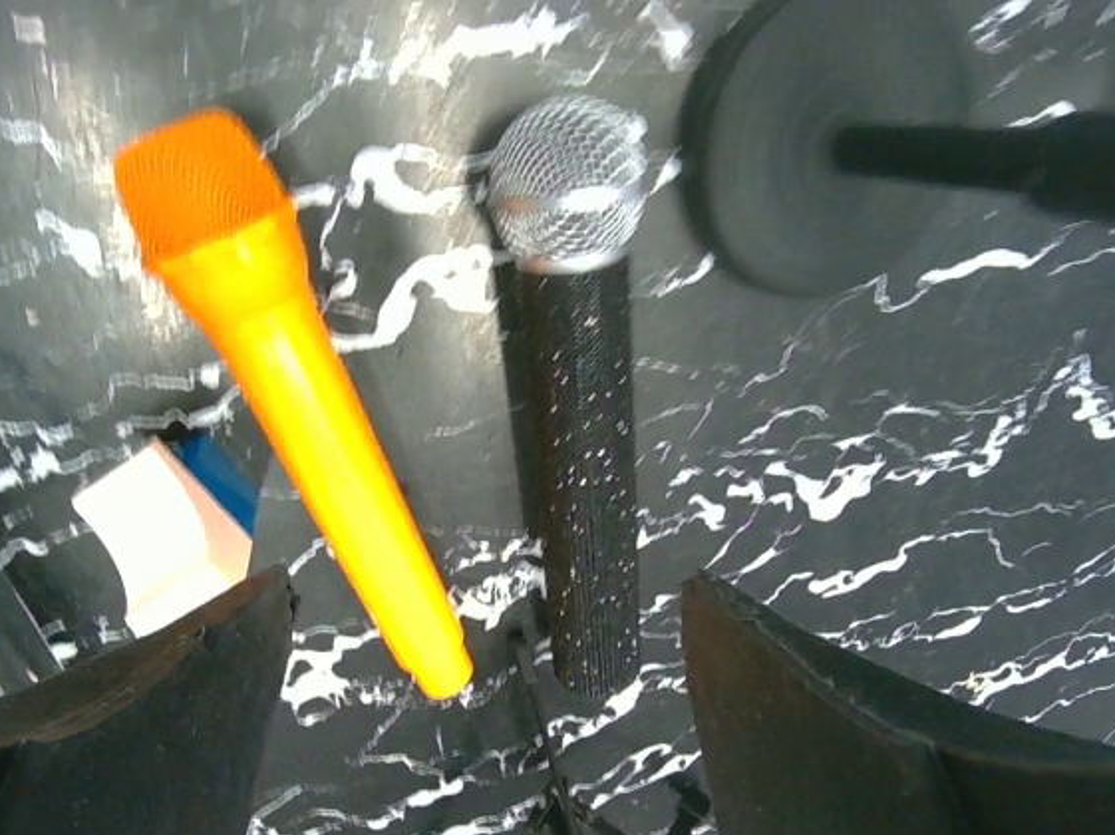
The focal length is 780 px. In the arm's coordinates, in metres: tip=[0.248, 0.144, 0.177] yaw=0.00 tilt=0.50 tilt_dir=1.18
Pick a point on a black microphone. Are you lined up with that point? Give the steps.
Black microphone: pixel (571, 418)
Going straight down, the gripper lands at: (400, 370)
Offset right in the picture ≈ 0.057 m
Offset up in the picture ≈ -0.011 m
Picture right, in the arm's axes = (cos(yaw), sin(yaw)) = (cos(0.00), sin(0.00)) = (1.000, 0.000)
Picture up, in the arm's axes = (-sin(yaw), cos(yaw)) = (0.000, 1.000)
Move = offset right × picture right + offset up × picture up = 0.057 × (1.000, 0.000) + (-0.011) × (0.000, 1.000) = (0.057, -0.011) m
New position = tip + move = (0.248, 0.144) + (0.057, -0.011) = (0.305, 0.133) m
Distance to move = √(0.057² + (-0.011)²) = 0.058 m
Lined up (within 0.02 m)? 0.058 ≥ 0.02, so no
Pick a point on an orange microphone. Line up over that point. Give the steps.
Orange microphone: pixel (295, 380)
Going straight down, the gripper lands at: (400, 370)
Offset right in the picture ≈ -0.037 m
Offset up in the picture ≈ 0.009 m
Picture right, in the arm's axes = (cos(yaw), sin(yaw)) = (cos(0.00), sin(0.00)) = (1.000, 0.000)
Picture up, in the arm's axes = (-sin(yaw), cos(yaw)) = (0.000, 1.000)
Move = offset right × picture right + offset up × picture up = -0.037 × (1.000, 0.000) + 0.009 × (0.000, 1.000) = (-0.037, 0.009) m
New position = tip + move = (0.248, 0.144) + (-0.037, 0.009) = (0.211, 0.153) m
Distance to move = √((-0.037)² + 0.009²) = 0.038 m
Lined up to begin with (within 0.02 m)? 0.038 ≥ 0.02, so no
